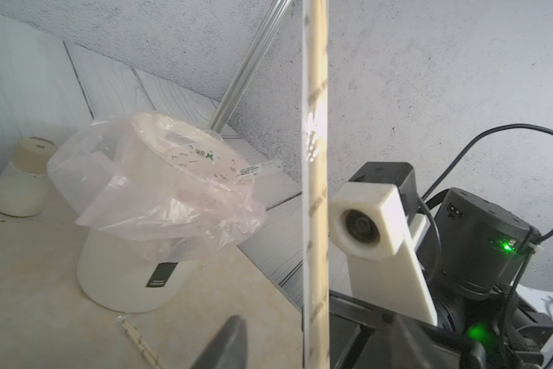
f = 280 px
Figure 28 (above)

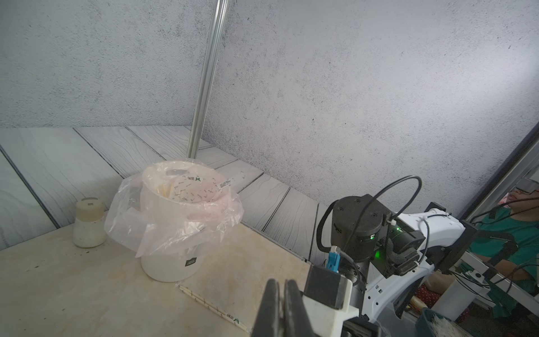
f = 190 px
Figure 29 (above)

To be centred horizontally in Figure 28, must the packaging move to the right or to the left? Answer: right
